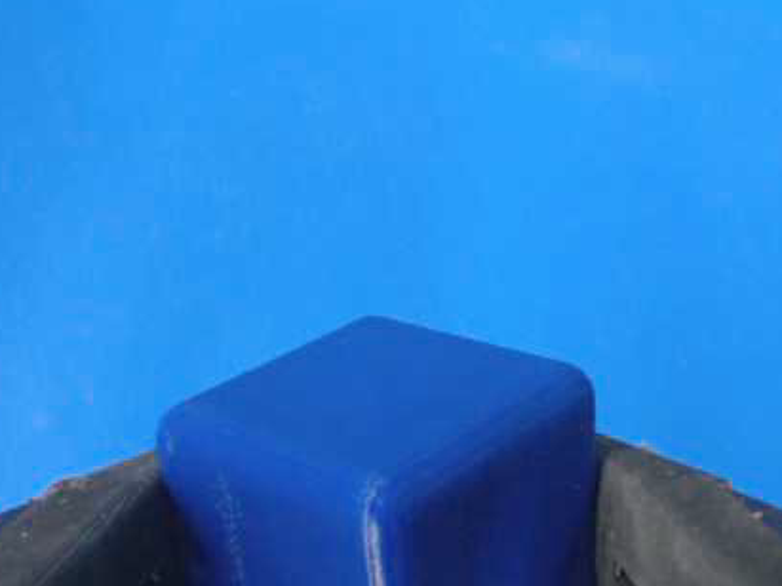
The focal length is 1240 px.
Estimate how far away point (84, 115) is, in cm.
27.9
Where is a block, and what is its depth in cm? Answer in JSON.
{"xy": [389, 539], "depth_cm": 11.5}
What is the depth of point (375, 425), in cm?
12.7
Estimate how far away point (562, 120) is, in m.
0.293
